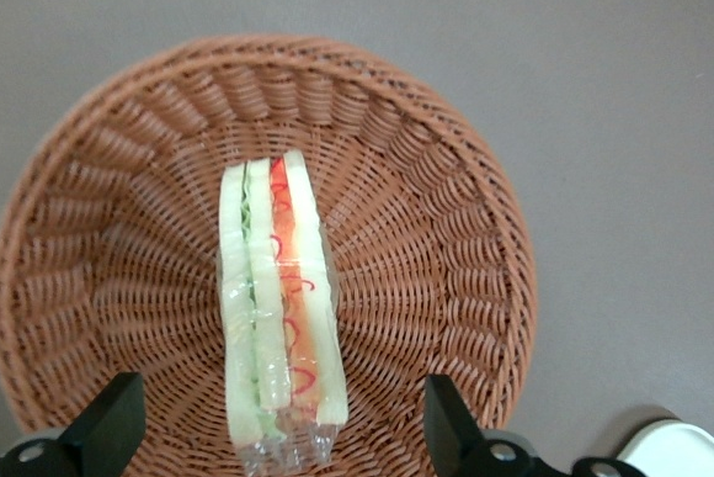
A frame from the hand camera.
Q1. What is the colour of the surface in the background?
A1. The surface in the background is grey.

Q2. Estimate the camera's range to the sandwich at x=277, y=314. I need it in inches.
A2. around 8.1 in

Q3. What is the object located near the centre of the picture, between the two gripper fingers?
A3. It is a sandwich in clear wrapping.

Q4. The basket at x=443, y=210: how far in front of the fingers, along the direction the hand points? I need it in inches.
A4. around 5.1 in

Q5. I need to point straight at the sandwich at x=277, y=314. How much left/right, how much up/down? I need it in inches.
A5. left by 0.3 in; up by 0.3 in

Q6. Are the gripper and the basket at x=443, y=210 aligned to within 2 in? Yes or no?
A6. no

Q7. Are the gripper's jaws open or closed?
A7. Open.

